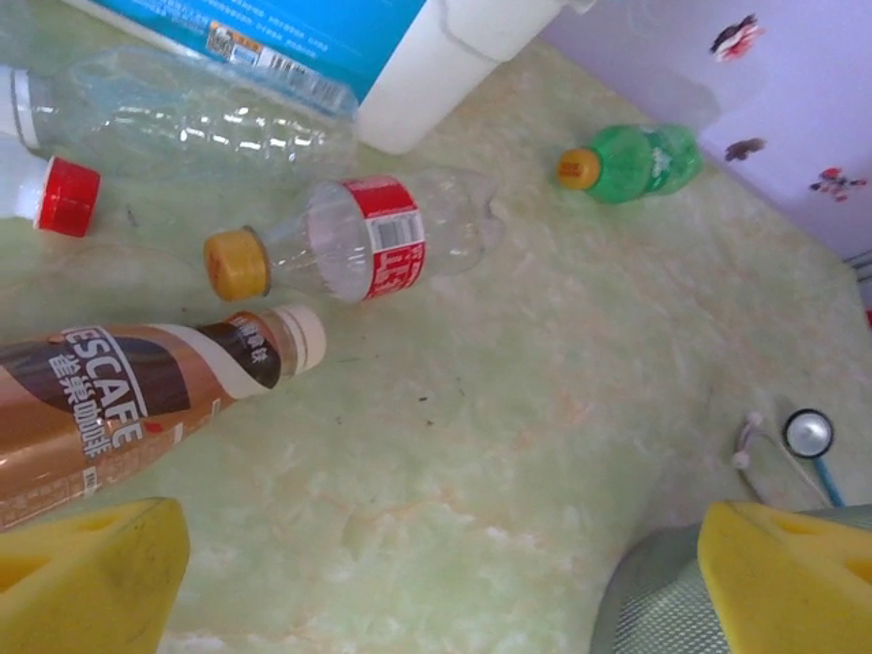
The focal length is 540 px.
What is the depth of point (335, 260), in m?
0.248
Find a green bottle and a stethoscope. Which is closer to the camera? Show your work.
Green bottle: at (631, 162), depth ≈ 40.9 cm
Stethoscope: at (807, 435), depth ≈ 47.9 cm
Compare the depths: 40.9 < 47.9
Closer: green bottle
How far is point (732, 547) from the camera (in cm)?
8.4
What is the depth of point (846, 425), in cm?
56.1
